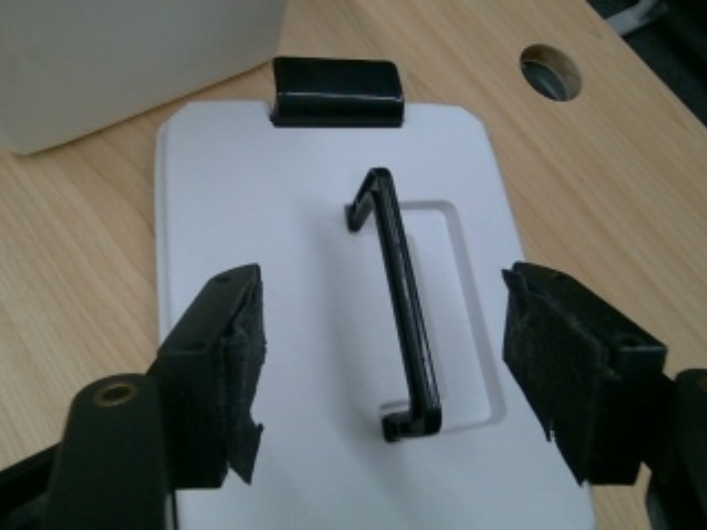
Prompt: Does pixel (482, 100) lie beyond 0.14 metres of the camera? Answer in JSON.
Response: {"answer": true}

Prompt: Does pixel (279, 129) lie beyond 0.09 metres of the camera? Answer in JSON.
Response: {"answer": true}

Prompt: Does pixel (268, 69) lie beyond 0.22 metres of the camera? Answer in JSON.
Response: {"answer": true}

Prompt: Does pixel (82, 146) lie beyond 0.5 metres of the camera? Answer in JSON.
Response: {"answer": false}

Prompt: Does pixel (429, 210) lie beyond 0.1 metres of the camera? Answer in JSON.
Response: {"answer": true}

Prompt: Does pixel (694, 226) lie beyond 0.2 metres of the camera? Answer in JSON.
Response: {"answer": true}

